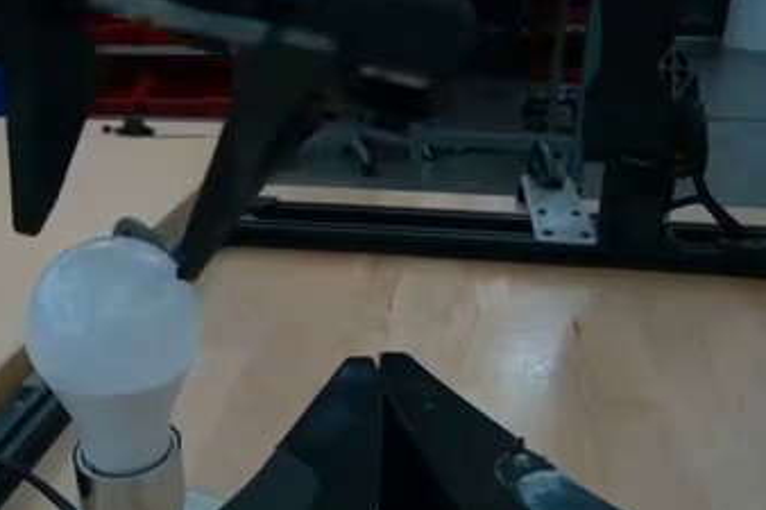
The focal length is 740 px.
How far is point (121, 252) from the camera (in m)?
0.269
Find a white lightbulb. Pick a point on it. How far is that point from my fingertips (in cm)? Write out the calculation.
Where the fingertips would meet: at (385, 393), depth ≈ 11.0 cm
White lightbulb: at (114, 325), depth ≈ 25.4 cm
Forward = object depth − fingertip depth = 25.4 − 11.0 = 14.4 cm
Right of the fingertips ≈ -8.1 cm
Down from the fingertips ≈ 0.2 cm
Straight-line distance = √(forward² + right² + down²) = √(14.4² + (-8.1)² + 0.2²) = 16.5 cm
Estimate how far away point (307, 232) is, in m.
0.658
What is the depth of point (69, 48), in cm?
25.5
